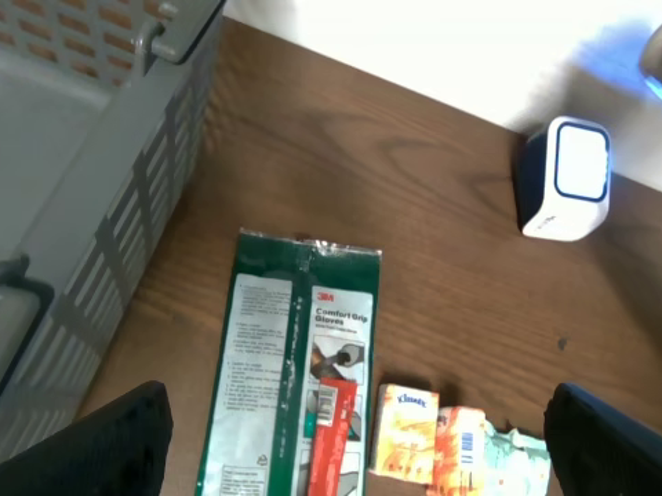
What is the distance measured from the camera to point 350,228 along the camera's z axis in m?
0.469

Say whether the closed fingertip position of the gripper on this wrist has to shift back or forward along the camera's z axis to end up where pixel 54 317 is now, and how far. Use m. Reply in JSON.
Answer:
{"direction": "forward", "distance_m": 0.089}

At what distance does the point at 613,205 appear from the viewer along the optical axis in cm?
57.9

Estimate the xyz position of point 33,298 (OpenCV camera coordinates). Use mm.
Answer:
(-106, 18, 164)

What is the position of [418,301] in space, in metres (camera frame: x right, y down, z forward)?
(0.091, 0.055, 0.458)

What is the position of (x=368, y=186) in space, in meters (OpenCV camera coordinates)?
(0.042, -0.068, 0.493)

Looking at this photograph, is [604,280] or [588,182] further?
[604,280]

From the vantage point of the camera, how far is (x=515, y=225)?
0.525 m

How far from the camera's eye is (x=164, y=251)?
1.356 ft

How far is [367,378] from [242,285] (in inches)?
5.58

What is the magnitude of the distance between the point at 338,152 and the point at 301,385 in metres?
0.254

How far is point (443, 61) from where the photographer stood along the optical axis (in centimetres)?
51.2

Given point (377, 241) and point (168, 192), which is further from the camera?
point (377, 241)

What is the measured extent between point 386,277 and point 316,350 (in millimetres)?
109

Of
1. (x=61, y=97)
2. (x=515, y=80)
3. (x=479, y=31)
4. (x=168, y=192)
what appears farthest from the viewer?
(x=515, y=80)

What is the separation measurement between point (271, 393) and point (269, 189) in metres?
0.200

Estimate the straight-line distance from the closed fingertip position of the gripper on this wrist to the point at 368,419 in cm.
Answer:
32.1

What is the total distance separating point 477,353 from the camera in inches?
17.83

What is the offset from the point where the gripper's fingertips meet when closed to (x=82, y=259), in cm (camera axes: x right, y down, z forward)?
(-10.3, -2.9, 8.8)

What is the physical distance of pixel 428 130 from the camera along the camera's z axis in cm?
54.4

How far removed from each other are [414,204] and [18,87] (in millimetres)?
395

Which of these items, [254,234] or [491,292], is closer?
[254,234]

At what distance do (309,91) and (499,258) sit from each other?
0.956 ft

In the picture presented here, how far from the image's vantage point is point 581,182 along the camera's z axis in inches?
18.97

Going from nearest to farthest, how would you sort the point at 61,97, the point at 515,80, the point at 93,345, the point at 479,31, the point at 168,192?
1. the point at 93,345
2. the point at 168,192
3. the point at 61,97
4. the point at 479,31
5. the point at 515,80

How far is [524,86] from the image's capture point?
1.685 ft

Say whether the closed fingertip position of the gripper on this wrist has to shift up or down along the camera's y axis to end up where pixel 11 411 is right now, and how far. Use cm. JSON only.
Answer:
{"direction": "down", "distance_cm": 3.0}
